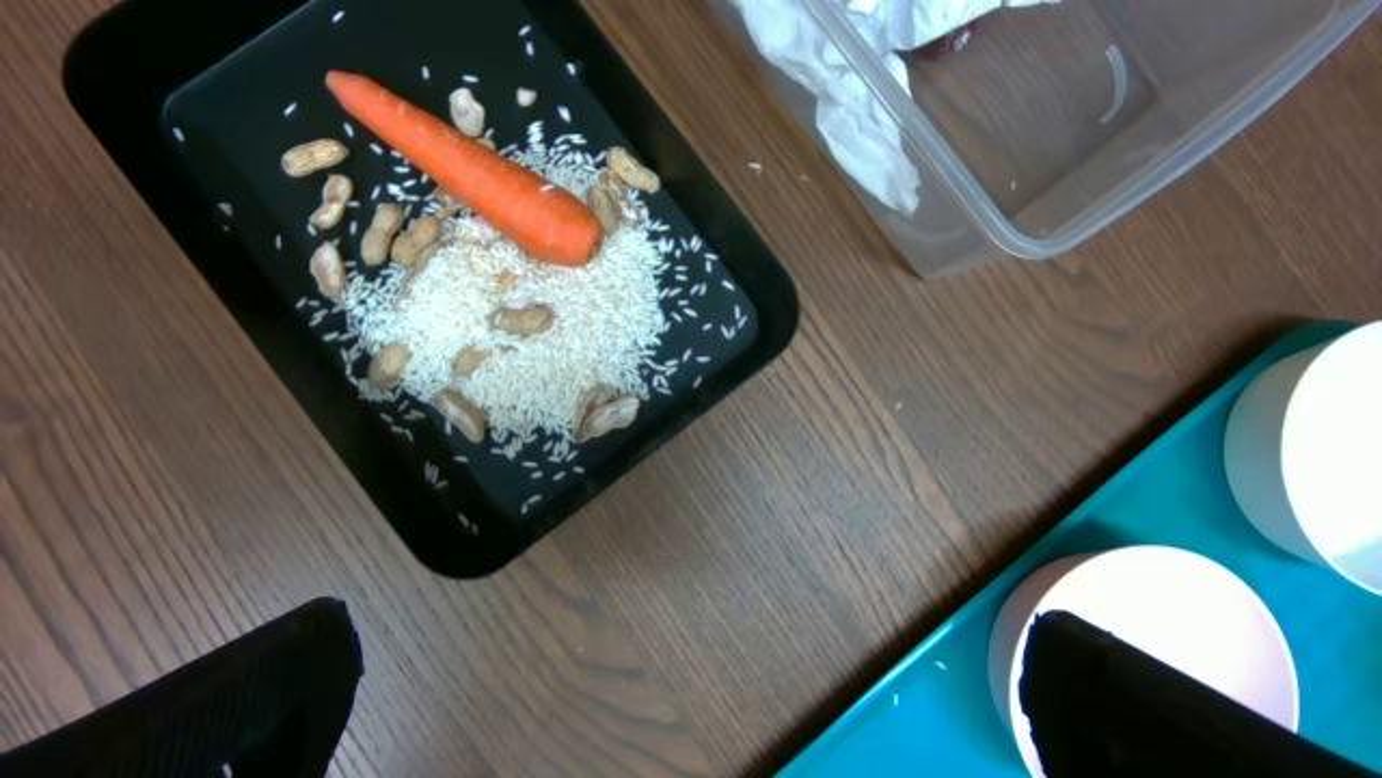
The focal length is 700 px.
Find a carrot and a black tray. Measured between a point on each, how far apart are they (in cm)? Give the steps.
Carrot: pixel (534, 212), depth ≈ 28.7 cm
Black tray: pixel (126, 74), depth ≈ 29.5 cm
Gap in the image plane ≈ 18.7 cm
Depth gap = 29.5 − 28.7 = 0.8 cm
Distance = √(gap in the image plane² + depth gap²) = √(18.7² + 0.8²) = 18.7 cm
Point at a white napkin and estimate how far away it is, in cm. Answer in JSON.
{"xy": [860, 126], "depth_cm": 31.7}
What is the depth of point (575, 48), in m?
0.316
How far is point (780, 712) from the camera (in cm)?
31.8
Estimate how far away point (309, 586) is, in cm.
30.6
